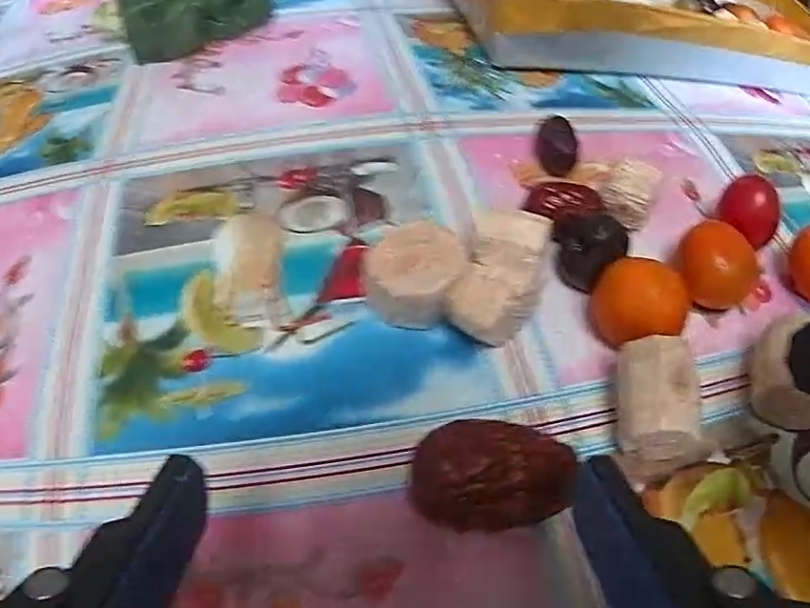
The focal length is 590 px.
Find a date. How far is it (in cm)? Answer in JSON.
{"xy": [495, 475], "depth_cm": 13.4}
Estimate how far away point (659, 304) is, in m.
0.164
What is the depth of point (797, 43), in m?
0.282
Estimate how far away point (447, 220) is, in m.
0.218
